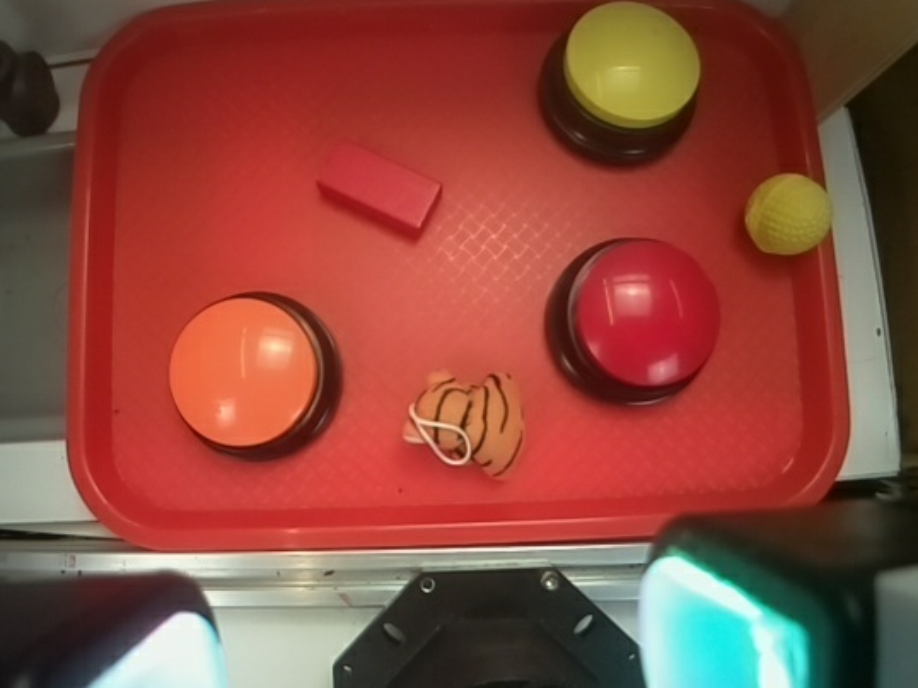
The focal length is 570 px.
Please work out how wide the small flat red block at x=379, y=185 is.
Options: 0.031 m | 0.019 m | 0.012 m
0.031 m
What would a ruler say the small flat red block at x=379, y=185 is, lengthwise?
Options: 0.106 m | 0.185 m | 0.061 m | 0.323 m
0.061 m
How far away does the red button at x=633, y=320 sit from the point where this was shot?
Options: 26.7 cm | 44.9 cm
26.7 cm
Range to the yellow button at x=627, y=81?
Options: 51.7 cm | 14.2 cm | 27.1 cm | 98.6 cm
27.1 cm
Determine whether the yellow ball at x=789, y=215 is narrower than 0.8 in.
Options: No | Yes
No
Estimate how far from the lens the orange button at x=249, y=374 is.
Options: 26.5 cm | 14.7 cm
26.5 cm
